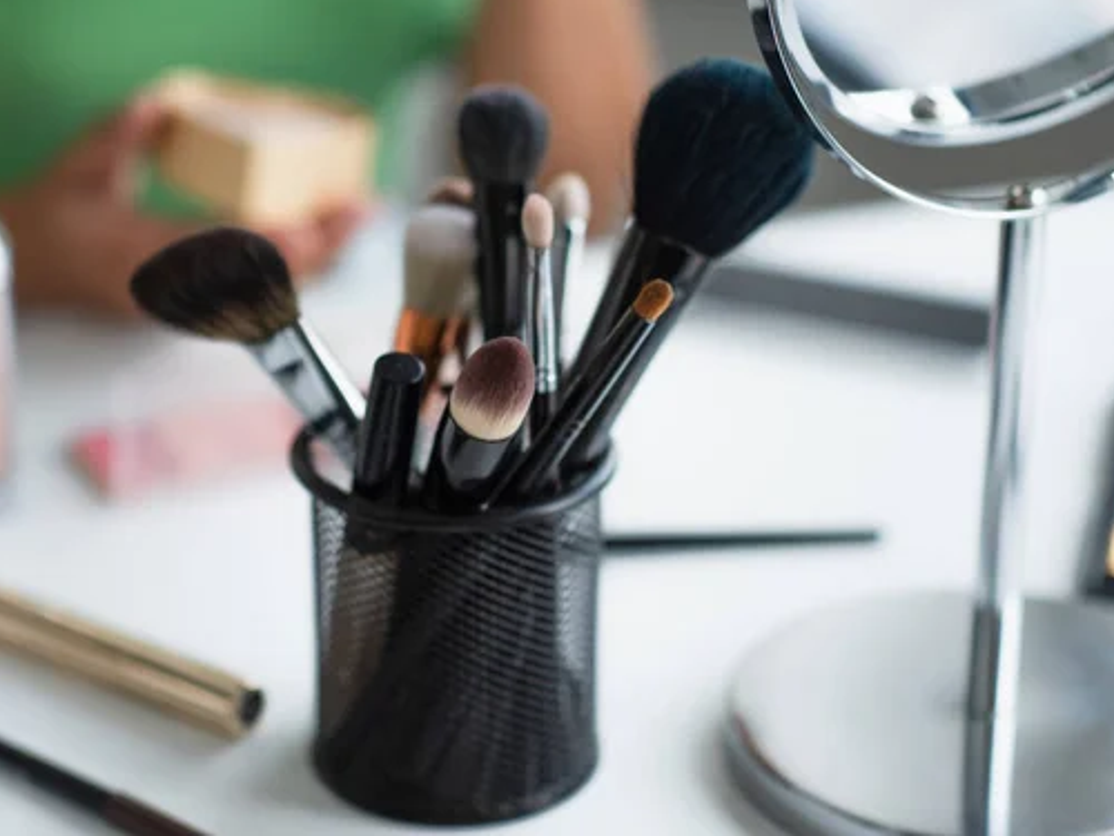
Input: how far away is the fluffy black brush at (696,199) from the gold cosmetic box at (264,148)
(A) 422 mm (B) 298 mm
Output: (B) 298 mm
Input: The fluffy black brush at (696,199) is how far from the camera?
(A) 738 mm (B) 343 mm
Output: (A) 738 mm
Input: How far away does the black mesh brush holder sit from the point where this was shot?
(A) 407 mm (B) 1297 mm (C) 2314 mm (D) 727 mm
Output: (D) 727 mm
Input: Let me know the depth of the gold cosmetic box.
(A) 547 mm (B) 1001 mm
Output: (B) 1001 mm
